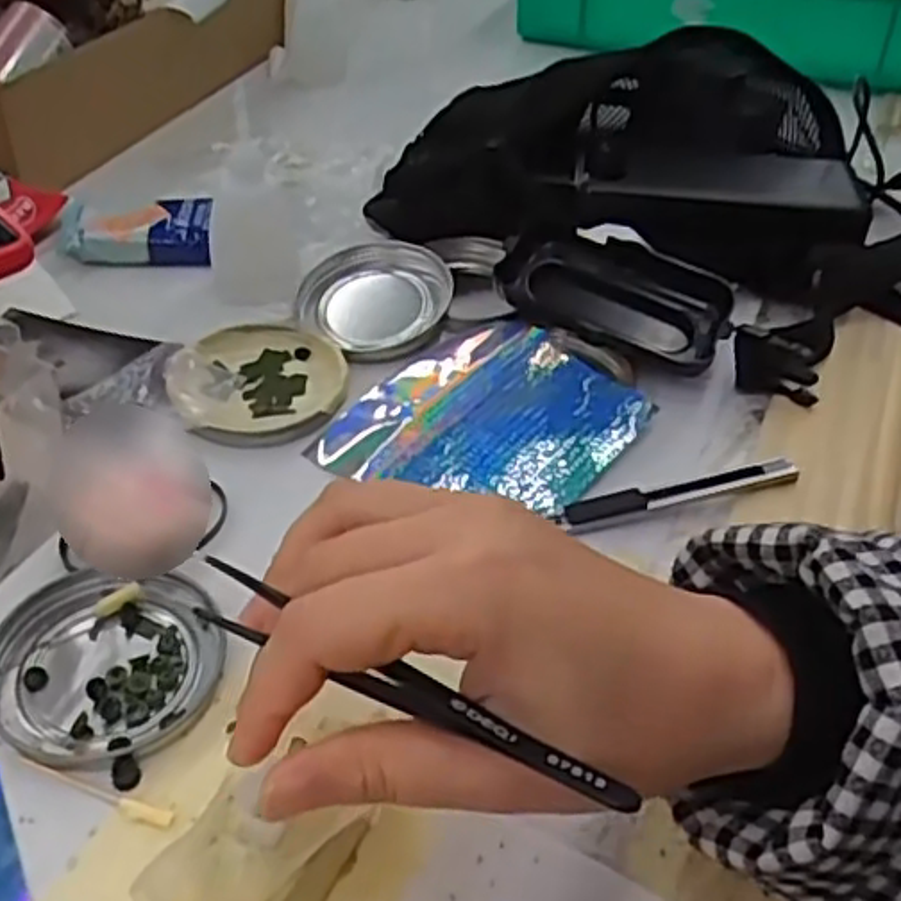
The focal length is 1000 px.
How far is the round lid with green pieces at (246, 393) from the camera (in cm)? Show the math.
Edge pixels: (166, 385), (347, 385)
Real size across the line of sight ≈ 8.4 cm
Size in the image = 347 − 166 = 181 px
Depth = focal length × real size ÷ size in the image = 1000 × 8.4 ÷ 181 = 46.4 cm
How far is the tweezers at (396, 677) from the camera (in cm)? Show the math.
Edge pixels: (203, 560), (642, 800)
Real size across the line of sight ≈ 12.0 cm
Size in the image = √((642 − 203)² + (800 − 560)²) = 500 px
Depth = focal length × real size ÷ size in the image = 1000 × 12.0 ÷ 500 = 24.0 cm
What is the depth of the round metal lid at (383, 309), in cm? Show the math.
Edge pixels: (294, 301), (452, 301)
Real size across the line of sight ≈ 8.1 cm
Size in the image = 452 − 294 = 158 px
Depth = focal length × real size ÷ size in the image = 1000 × 8.1 ÷ 158 = 51.3 cm
